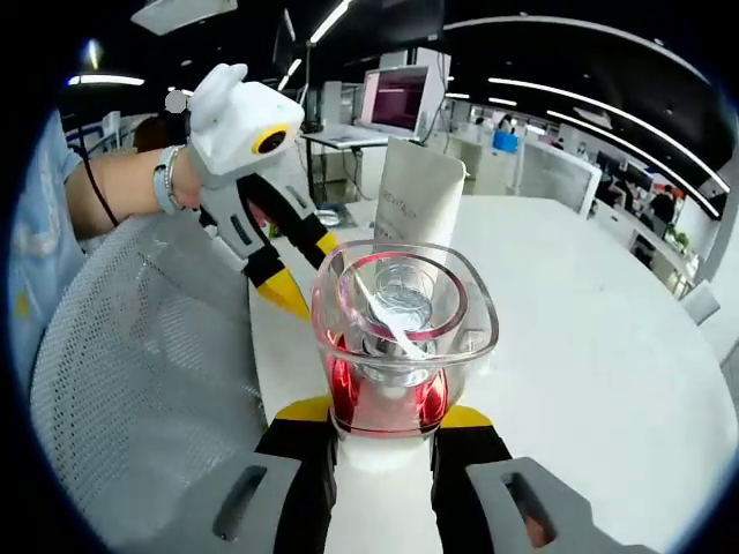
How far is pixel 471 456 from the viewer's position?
0.061m

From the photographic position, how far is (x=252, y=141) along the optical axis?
11.3 cm

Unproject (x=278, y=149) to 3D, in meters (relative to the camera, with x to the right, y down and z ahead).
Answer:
(-0.077, -0.102, 0.145)

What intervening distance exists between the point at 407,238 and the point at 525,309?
27.6 centimetres

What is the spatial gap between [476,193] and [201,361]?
3.261 metres

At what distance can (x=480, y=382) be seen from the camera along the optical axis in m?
0.211

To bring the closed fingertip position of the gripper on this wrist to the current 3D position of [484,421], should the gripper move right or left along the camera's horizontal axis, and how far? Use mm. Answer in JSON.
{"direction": "right", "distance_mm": 28}

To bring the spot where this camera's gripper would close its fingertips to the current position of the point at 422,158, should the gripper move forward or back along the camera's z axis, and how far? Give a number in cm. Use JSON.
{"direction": "back", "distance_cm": 4.8}

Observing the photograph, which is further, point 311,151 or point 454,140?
point 454,140

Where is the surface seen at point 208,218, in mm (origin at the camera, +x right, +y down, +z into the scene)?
(-126, -50, 136)

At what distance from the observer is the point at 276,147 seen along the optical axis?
137mm

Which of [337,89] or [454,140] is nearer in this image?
[454,140]

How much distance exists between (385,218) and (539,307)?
29.9 centimetres

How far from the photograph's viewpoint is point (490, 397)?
198mm

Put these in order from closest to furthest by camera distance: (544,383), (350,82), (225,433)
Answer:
(225,433) < (544,383) < (350,82)

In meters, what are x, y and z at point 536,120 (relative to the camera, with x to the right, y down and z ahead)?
(3.188, -3.533, 3.474)

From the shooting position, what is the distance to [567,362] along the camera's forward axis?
22.8cm

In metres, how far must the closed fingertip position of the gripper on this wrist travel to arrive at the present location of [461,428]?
0.052

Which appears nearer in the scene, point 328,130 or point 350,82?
point 328,130

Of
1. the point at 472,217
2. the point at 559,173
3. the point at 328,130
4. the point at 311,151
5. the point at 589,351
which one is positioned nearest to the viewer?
the point at 589,351

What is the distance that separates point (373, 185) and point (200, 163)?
1.995 meters

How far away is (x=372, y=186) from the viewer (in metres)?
1.943

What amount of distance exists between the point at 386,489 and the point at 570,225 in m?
0.885

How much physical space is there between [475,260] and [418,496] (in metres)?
0.338

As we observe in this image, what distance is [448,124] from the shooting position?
3.148m

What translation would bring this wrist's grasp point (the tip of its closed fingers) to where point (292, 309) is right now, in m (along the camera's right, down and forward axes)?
(-0.081, -0.039, 0.048)

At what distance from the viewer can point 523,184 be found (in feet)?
3.447
